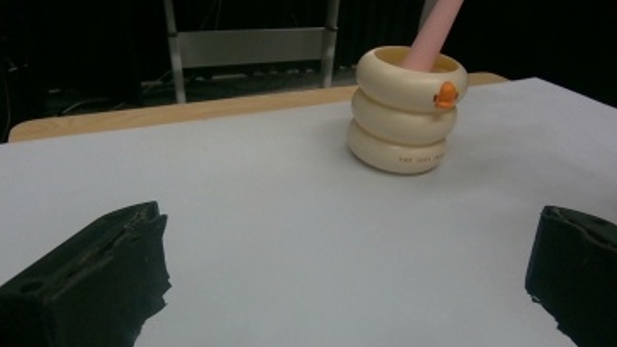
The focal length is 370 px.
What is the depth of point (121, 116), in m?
0.456
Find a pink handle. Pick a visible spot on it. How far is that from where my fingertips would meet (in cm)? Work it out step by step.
Where the fingertips would meet: at (342, 228), depth ≈ 11.4 cm
Pink handle: at (434, 33), depth ≈ 33.0 cm
Ahead = object depth - fingertip depth = 33.0 - 11.4 = 21.6 cm
Right of the fingertips ≈ 10.1 cm
Down from the fingertips ≈ -16.2 cm
Total distance = √(ahead² + right² + down²) = √(21.6² + 10.1² + (-16.2)²) = 28.8 cm
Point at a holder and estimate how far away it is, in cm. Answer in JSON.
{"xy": [405, 109], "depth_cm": 32.2}
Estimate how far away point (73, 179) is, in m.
0.315
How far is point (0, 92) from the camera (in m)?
1.146
